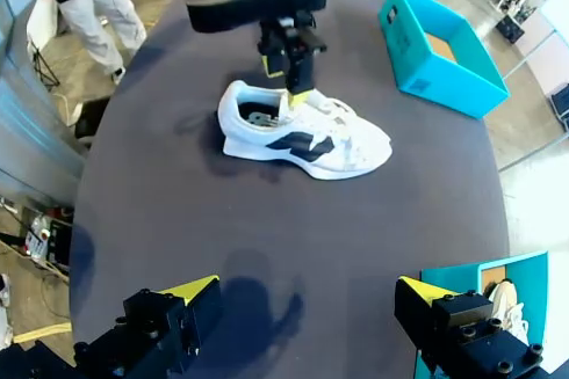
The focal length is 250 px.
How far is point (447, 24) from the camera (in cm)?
60.5
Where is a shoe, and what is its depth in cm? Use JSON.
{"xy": [321, 136], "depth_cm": 34.2}
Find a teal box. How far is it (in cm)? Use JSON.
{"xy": [468, 86], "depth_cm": 46.1}
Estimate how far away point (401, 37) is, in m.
0.501
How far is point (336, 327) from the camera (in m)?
0.344
